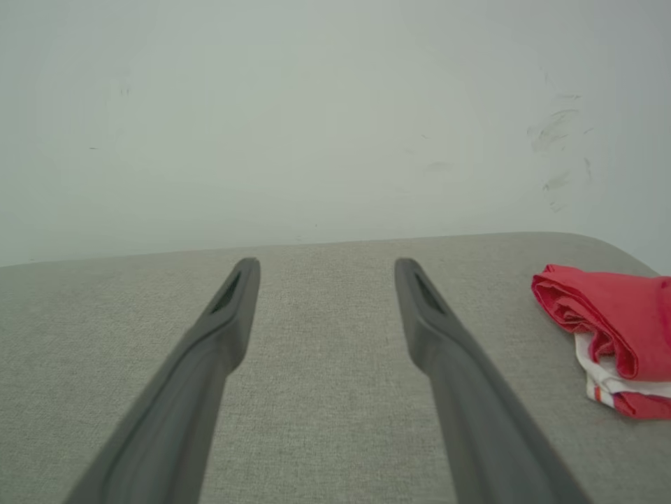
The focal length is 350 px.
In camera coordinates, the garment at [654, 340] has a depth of 0.226 m.
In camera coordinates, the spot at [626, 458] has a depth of 0.203 m.
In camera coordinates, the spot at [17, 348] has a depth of 0.330 m.
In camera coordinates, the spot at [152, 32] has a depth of 0.555 m.
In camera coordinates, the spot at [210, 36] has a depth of 0.551 m.
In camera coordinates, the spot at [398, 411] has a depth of 0.240 m.
